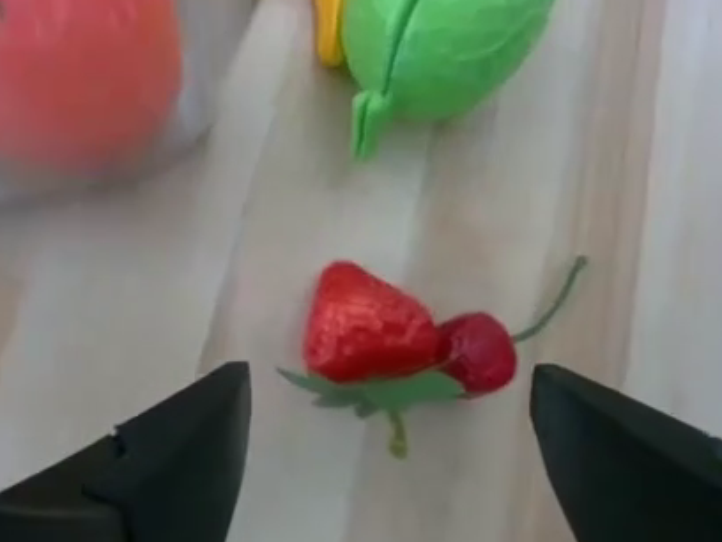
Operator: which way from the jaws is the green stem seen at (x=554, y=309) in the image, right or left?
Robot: Right.
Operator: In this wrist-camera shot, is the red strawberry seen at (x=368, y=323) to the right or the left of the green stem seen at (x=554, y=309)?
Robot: Left.
